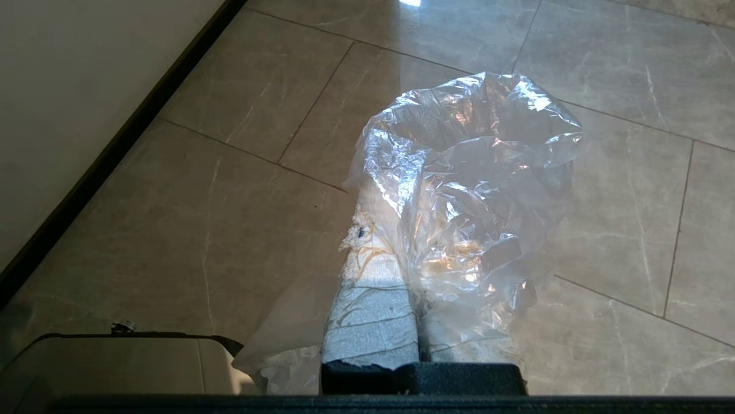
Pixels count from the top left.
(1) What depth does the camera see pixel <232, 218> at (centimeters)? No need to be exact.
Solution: 78 centimeters
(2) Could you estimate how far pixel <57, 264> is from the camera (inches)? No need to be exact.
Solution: 30 inches
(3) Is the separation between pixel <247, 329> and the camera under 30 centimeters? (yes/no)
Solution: No
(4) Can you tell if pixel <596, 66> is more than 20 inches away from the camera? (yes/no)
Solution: Yes
